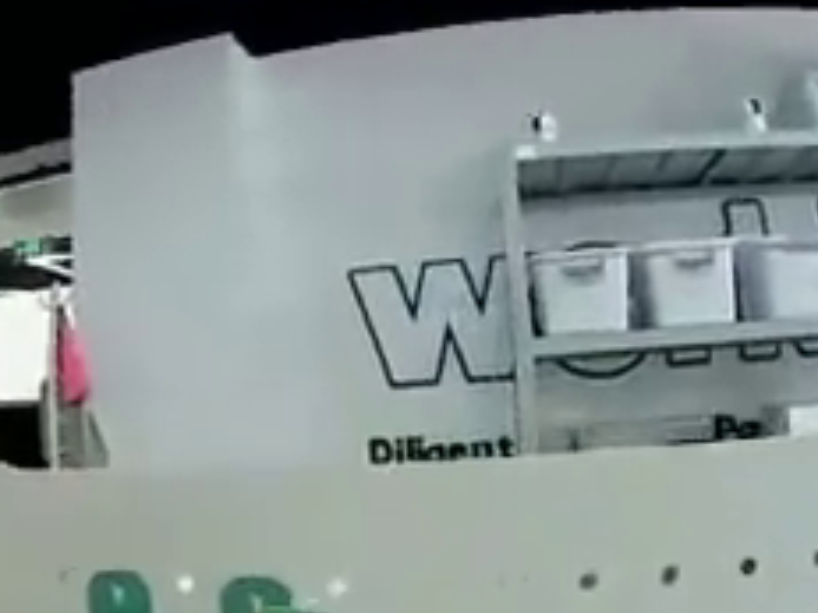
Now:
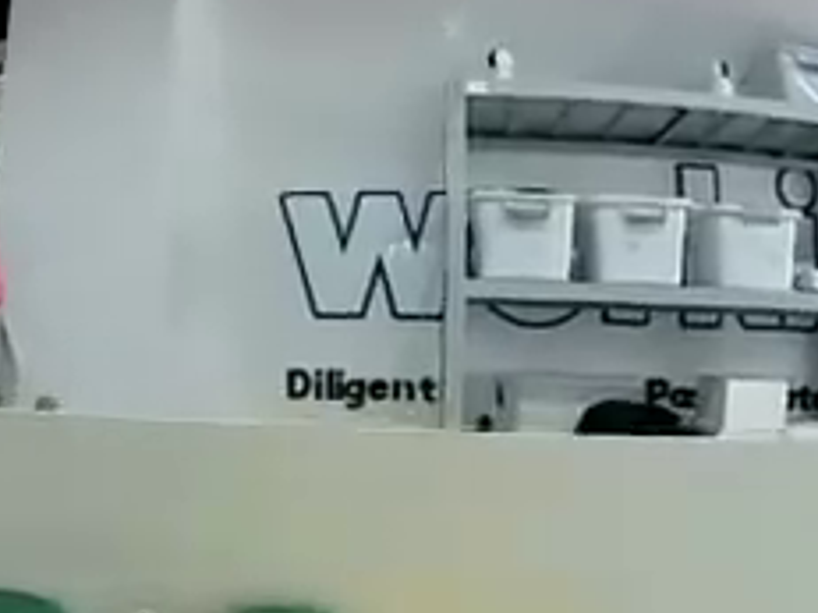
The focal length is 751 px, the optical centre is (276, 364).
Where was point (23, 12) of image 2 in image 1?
[84, 112]
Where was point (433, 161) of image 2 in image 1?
[491, 226]
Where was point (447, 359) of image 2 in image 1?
[521, 416]
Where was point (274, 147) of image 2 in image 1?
[339, 226]
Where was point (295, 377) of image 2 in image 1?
[377, 446]
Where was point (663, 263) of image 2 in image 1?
[717, 302]
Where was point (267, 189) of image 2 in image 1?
[336, 268]
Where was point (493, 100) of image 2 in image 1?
[543, 163]
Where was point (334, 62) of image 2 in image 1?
[388, 139]
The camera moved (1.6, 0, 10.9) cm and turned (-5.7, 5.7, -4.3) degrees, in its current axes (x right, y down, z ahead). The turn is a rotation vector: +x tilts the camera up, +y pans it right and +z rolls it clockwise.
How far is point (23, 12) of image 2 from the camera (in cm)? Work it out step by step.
In image 1: (84, 112)
Lens distortion: too large to triangulate
Depth ≈ 263.0 cm
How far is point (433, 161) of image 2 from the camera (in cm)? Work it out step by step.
In image 1: (491, 226)
Lens distortion: too large to triangulate
Depth ≈ 253.1 cm
